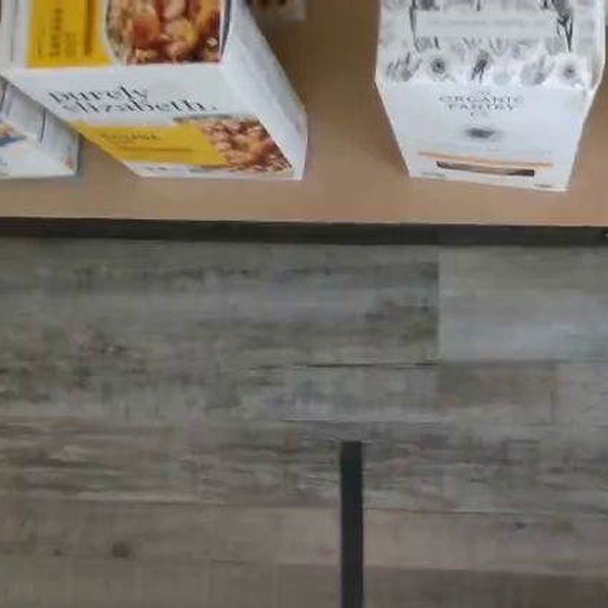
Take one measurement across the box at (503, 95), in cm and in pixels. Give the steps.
Physical size ≈ 12.1 cm
Edges: (380, 95), (594, 95)
Size in the image = 594 - 380 = 214 px
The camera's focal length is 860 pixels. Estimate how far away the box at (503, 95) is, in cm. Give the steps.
Distance = focal length · physical size / size in the image = 860 · 12.1 / 214 = 48.6 cm
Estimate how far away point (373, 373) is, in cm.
72.0
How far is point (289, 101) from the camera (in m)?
0.610
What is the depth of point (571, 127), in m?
0.518
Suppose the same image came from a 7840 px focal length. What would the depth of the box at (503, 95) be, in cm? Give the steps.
Distance = focal length · physical size / size in the image = 7840 · 12.1 / 214 = 443.3 cm
